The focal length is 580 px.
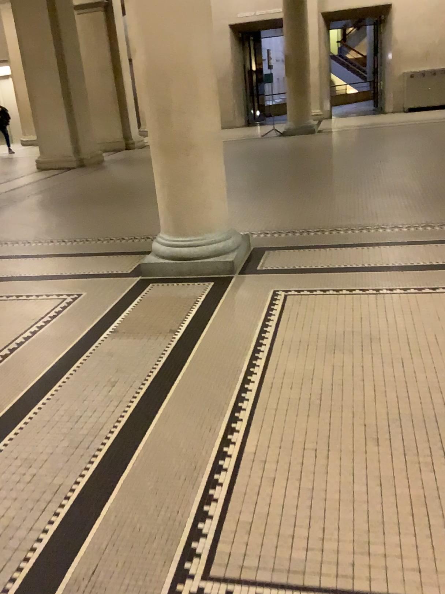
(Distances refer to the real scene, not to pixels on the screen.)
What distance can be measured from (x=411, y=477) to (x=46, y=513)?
1233mm

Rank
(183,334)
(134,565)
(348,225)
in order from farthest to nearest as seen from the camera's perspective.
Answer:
(348,225) > (183,334) > (134,565)

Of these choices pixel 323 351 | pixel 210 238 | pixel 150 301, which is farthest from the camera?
pixel 210 238

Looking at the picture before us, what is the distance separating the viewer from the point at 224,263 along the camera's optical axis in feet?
14.1

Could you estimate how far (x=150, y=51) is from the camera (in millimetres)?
3906

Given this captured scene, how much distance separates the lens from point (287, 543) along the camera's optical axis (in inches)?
68.7

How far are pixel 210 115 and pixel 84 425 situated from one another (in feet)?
7.92

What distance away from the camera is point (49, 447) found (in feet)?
7.69

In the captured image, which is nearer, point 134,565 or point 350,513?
point 134,565

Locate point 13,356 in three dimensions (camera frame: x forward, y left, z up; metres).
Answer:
(3.19, 1.15, -0.33)

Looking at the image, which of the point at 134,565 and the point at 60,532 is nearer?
the point at 134,565

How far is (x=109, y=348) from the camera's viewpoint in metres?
3.18

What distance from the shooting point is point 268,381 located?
2.68m

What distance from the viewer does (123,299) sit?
12.6 feet

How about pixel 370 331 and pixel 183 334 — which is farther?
pixel 183 334

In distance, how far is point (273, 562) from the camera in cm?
168

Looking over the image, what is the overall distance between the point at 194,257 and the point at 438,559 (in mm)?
2973

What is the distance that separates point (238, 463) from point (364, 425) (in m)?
0.53

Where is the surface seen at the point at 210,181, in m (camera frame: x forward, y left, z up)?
(4.17, 0.08, 0.83)

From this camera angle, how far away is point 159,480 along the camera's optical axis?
82.0 inches

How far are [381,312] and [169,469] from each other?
1668 millimetres

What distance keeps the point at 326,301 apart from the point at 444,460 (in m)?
1.57

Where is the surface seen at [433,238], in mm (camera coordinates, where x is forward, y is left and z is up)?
(4505, -1614, 447)
